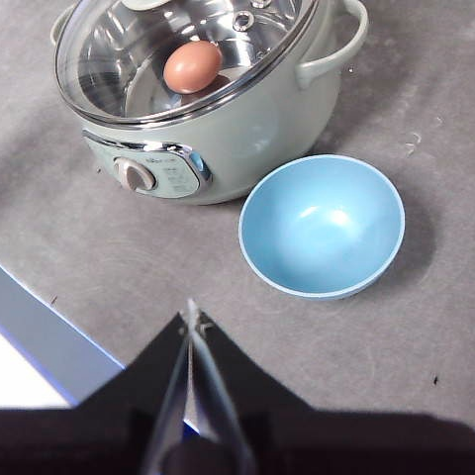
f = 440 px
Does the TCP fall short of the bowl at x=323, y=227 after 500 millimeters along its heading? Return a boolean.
False
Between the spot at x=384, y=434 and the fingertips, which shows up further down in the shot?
The spot at x=384, y=434
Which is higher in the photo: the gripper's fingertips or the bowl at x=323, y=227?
The bowl at x=323, y=227
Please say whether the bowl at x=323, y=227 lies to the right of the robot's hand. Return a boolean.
True
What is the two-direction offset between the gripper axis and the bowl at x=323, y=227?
112 millimeters right, 57 millimeters down
